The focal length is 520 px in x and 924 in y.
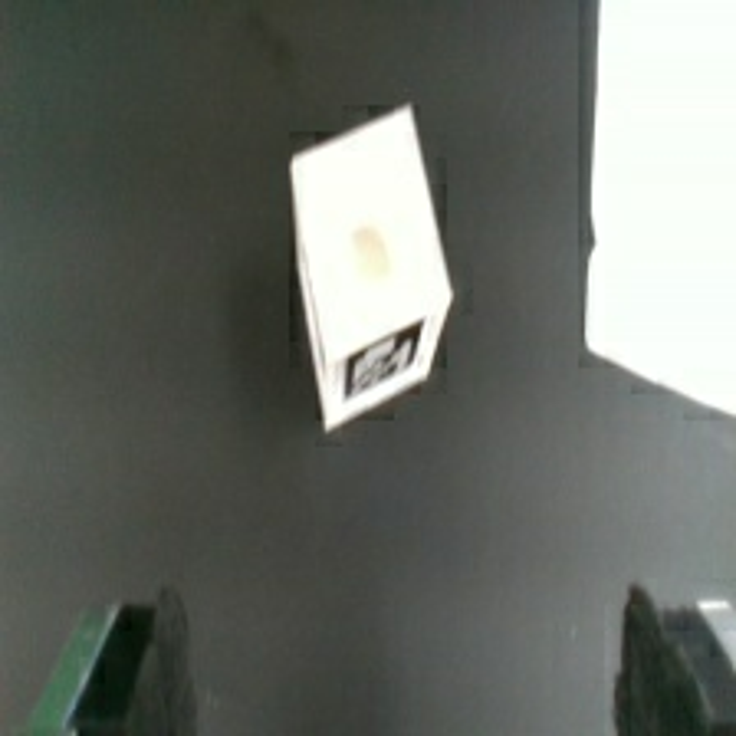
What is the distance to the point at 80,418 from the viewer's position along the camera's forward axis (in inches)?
5.48

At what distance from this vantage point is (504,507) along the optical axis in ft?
0.470

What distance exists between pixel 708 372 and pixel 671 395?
0.013 m

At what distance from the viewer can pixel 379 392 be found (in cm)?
14.3

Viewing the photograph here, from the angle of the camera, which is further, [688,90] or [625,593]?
[688,90]

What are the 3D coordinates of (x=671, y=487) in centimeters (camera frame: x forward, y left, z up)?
(14.8, -8.5, -2.0)

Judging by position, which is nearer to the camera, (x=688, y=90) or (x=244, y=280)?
(x=244, y=280)

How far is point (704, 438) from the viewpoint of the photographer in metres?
0.151

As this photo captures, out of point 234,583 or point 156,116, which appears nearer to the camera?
point 234,583

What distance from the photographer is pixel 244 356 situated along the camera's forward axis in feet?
0.479

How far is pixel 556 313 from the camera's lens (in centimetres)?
15.6

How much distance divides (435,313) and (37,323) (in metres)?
0.109

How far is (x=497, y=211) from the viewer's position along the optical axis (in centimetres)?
16.1

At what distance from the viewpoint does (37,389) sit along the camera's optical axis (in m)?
0.140

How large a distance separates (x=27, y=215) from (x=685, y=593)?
194mm

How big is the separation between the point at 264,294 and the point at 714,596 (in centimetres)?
13.4

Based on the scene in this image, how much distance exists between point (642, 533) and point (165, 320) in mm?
137

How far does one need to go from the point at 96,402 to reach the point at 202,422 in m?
0.028

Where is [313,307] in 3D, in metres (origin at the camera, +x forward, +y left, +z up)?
(0.124, 0.014, 0.007)

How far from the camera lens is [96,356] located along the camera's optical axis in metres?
0.143

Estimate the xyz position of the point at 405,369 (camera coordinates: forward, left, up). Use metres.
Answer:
(0.140, -0.009, -0.001)
